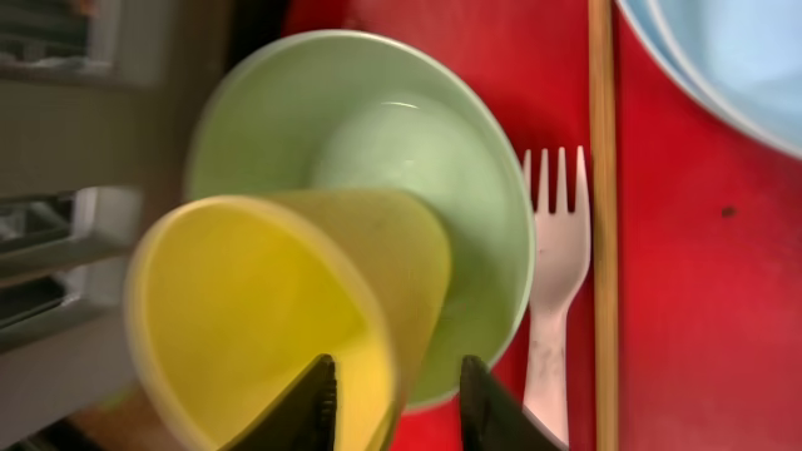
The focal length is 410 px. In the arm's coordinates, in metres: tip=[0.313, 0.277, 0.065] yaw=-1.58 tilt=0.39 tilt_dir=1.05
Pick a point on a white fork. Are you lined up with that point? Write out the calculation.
White fork: at (564, 226)
Where the gripper would land: (396, 373)
Error right in the picture ≈ 0.036 m
Error up in the picture ≈ 0.023 m
Picture right, in the arm's axes = (cos(yaw), sin(yaw)) = (cos(-1.58), sin(-1.58)) = (-0.009, -1.000)
Picture up, in the arm's axes = (-sin(yaw), cos(yaw)) = (1.000, -0.009)
Move = error right × picture right + error up × picture up = 0.036 × (-0.009, -1.000) + 0.023 × (1.000, -0.009) = (0.023, -0.036) m
Goal = tip + move = (0.313, 0.277) + (0.023, -0.036) = (0.336, 0.241) m
Length of the move = √(0.023² + (-0.036)²) = 0.043 m
Lined up (within 0.02 m)? 0.043 ≥ 0.02, so no
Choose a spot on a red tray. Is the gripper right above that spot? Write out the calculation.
Red tray: at (708, 187)
Where the gripper would land: (396, 373)
Error right in the picture ≈ 0.077 m
Error up in the picture ≈ 0.039 m
Picture right, in the arm's axes = (cos(yaw), sin(yaw)) = (cos(-1.58), sin(-1.58)) = (-0.009, -1.000)
Picture up, in the arm's axes = (-sin(yaw), cos(yaw)) = (1.000, -0.009)
Move = error right × picture right + error up × picture up = 0.077 × (-0.009, -1.000) + 0.039 × (1.000, -0.009) = (0.038, -0.077) m
Goal = tip + move = (0.313, 0.277) + (0.038, -0.077) = (0.351, 0.200) m
Length of the move = √(0.038² + (-0.077)²) = 0.086 m
Lined up (within 0.02 m)? 0.086 ≥ 0.02, so no
